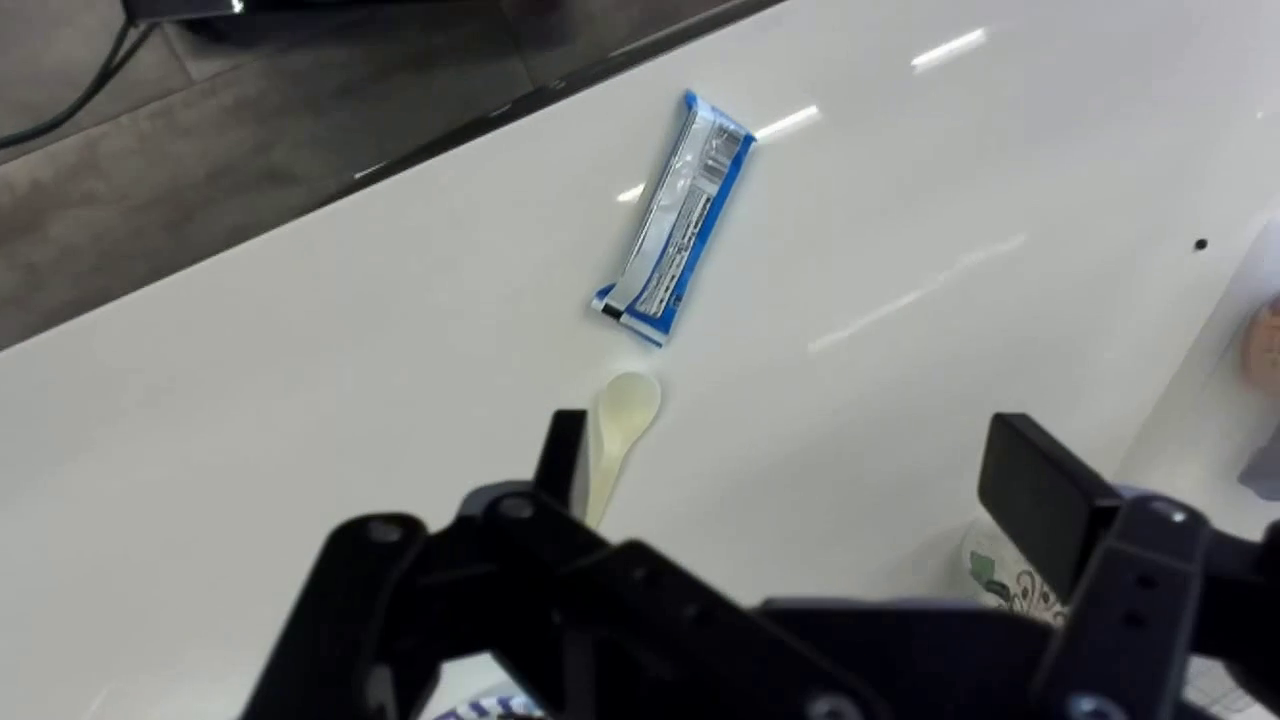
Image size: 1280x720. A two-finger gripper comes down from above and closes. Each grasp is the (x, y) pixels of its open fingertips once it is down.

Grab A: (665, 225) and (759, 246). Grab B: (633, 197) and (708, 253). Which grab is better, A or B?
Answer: B

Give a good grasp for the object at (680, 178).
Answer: [[627, 199], [718, 245]]

